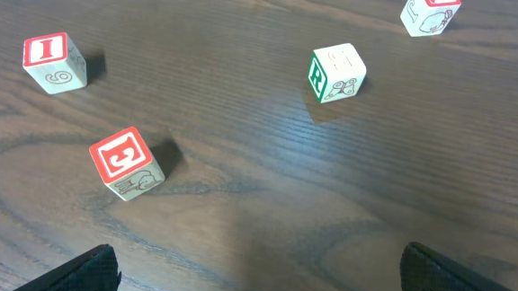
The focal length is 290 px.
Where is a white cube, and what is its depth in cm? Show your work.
Location: (338, 70)
Edges: (309, 78), (364, 66)
Span in pixels = sqrt((364 - 309)^2 + (78 - 66)^2) = 56 px
True span: about 4.2 cm
Depth = focal length * true span / span in pixels = 290 * 4.2 / 56 = 21.8 cm
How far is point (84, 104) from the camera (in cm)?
22.6
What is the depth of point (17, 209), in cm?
18.9
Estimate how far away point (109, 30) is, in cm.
26.3
